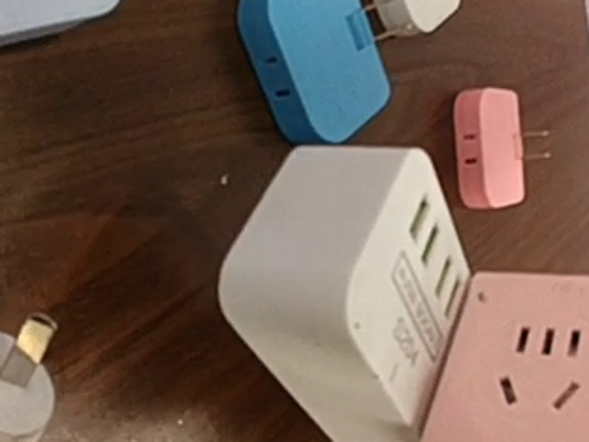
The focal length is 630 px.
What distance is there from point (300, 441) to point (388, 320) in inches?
4.98

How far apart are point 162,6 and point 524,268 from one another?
0.291 metres

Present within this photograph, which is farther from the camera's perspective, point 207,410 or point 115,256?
point 207,410

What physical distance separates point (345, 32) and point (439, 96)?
0.319 ft

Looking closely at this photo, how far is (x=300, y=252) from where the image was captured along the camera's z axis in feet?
0.403

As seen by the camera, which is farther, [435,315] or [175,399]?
[175,399]

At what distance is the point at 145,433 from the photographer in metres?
0.184

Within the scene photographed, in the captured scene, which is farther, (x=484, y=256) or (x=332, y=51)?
(x=484, y=256)

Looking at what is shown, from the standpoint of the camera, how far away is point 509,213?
0.371 m

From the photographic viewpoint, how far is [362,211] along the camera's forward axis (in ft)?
0.408

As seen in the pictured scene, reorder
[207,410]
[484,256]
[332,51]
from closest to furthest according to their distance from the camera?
[207,410] < [332,51] < [484,256]

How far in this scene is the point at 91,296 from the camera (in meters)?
0.173

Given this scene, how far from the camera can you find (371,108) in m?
0.242

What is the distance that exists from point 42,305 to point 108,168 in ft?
0.141

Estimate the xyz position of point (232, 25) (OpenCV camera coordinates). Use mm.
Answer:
(-23, -67, 211)

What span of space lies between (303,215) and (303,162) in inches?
0.68

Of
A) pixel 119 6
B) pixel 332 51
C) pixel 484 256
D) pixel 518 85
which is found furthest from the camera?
pixel 518 85

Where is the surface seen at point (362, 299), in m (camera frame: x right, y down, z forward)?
(0.013, 0.015, 0.117)

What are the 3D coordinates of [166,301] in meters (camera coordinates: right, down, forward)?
(-0.040, 0.025, 0.192)

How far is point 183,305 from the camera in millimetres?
197

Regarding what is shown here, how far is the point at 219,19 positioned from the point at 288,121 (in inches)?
1.71

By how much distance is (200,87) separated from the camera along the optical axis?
202 mm

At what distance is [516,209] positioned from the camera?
14.95 inches
